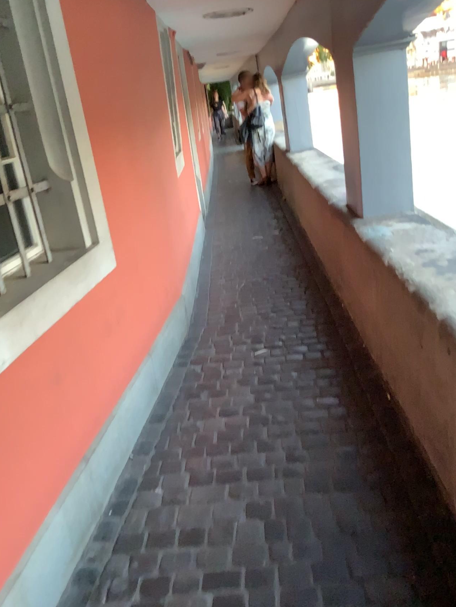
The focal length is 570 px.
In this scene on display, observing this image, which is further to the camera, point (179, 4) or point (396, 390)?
point (179, 4)

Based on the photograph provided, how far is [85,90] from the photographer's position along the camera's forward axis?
7.25 feet

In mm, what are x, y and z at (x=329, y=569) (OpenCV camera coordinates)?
(296, 777, 1671)

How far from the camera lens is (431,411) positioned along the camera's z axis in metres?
1.93

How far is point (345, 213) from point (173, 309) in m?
1.20

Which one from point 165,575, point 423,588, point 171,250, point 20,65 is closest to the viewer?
point 423,588

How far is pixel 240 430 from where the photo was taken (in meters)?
2.41

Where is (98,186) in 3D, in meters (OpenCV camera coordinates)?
(-0.52, -0.47, 2.26)

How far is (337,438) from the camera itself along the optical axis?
7.41ft

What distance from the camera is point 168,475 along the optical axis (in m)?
2.19

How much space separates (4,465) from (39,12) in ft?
4.92

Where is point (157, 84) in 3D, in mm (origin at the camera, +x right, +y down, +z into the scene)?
(-431, -1343, 3458)

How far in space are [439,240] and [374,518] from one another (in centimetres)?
127

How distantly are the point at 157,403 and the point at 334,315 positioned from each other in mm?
1277

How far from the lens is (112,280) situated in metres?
2.37

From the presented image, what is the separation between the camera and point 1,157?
187cm

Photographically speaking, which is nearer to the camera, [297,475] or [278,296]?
[297,475]

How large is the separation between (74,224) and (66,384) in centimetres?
63

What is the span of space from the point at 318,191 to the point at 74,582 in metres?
3.63

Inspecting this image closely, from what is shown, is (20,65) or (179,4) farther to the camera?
(179,4)

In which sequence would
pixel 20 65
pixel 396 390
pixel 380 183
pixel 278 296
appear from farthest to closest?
1. pixel 278 296
2. pixel 380 183
3. pixel 396 390
4. pixel 20 65

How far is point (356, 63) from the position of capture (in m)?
2.82

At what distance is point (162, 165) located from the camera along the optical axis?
3347 mm
